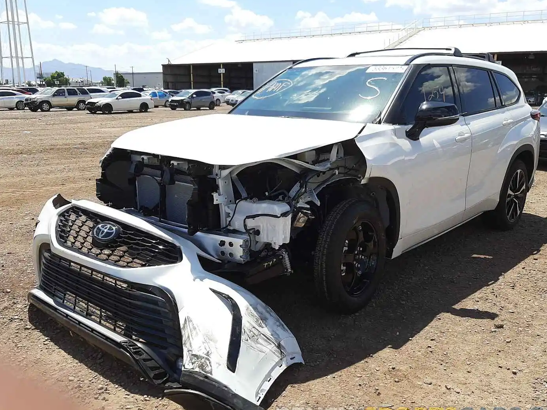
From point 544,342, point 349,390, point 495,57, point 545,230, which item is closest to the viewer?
point 349,390

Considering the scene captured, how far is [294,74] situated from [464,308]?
2.79 meters

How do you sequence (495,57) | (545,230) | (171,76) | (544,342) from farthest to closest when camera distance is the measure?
(171,76), (495,57), (545,230), (544,342)

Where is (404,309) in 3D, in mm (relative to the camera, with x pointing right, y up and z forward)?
(1059, -845, 4168)

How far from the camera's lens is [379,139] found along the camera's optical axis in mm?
3984

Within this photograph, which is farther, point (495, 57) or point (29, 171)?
point (495, 57)

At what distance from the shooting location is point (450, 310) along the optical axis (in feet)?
13.6

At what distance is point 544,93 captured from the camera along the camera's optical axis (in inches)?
1614

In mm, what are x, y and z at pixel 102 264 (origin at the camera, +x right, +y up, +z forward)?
(-1071, -371, 3266)

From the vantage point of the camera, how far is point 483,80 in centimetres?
554

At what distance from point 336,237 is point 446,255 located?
7.54 ft

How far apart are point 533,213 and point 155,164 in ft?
18.6

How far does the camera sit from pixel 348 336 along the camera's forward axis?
3.71 m

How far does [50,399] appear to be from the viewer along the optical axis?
2.96 metres

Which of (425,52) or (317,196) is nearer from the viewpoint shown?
(317,196)

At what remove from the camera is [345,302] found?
382 centimetres

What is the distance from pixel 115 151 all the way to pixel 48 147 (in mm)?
10544

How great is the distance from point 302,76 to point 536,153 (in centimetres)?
327

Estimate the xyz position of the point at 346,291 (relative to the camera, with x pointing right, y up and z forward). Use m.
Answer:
(0.55, -0.65, 3.88)

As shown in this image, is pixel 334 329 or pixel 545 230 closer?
pixel 334 329

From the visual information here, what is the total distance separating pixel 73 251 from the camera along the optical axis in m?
3.47

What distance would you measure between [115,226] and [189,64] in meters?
65.4

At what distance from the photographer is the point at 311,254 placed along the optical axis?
3.90 m
